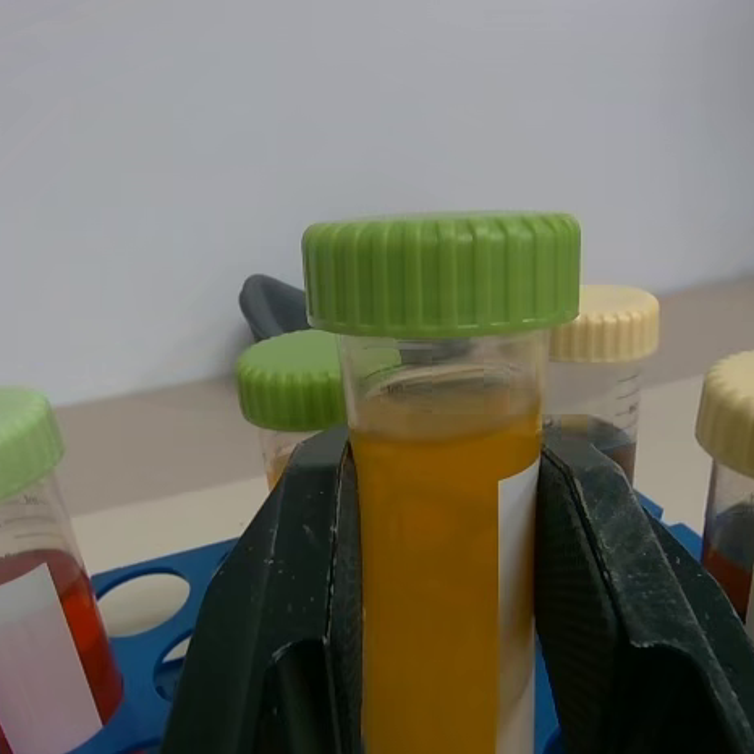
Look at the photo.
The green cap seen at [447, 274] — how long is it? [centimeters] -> 3.2
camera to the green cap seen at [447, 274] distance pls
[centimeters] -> 6.7
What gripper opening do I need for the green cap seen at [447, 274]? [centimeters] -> 1.3
